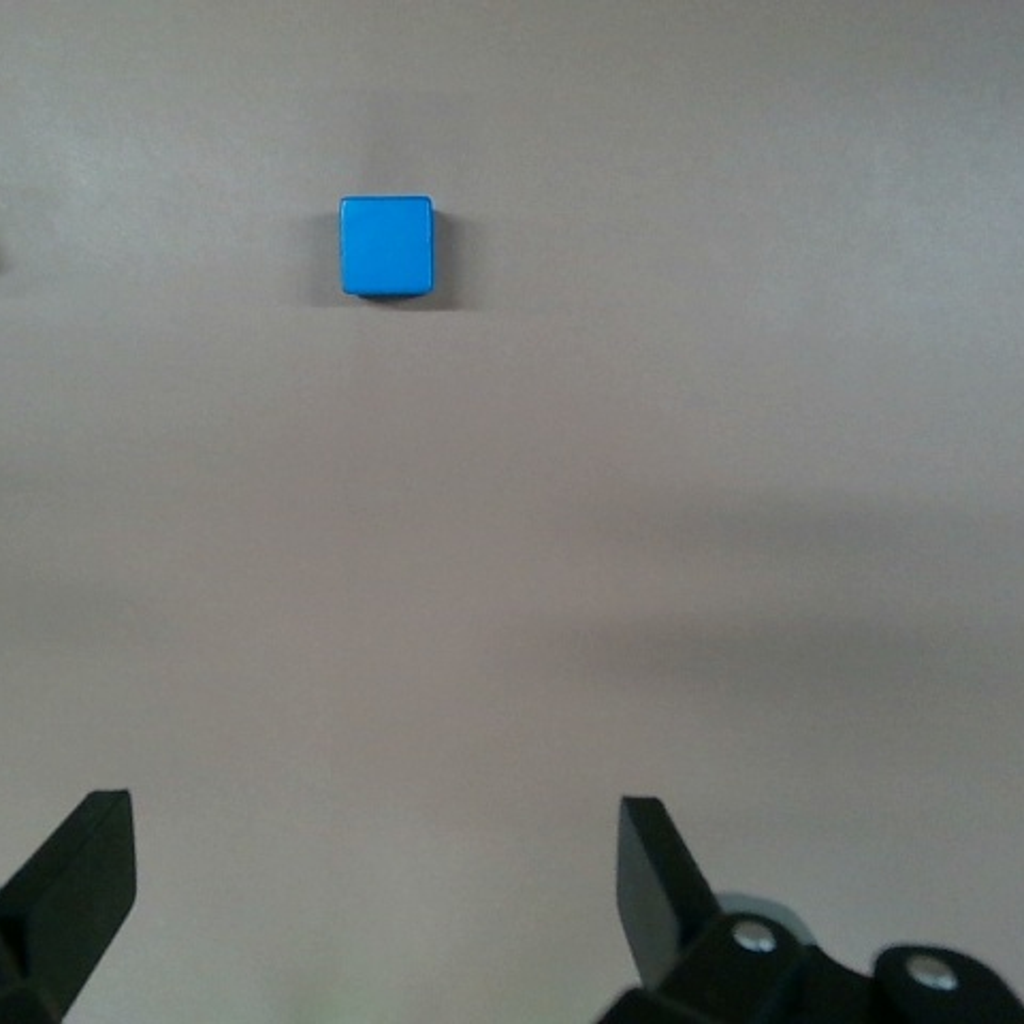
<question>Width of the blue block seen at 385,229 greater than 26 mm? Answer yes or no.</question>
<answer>yes</answer>
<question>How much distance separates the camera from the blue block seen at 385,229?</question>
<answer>It's roughly 436 mm from the lens.</answer>
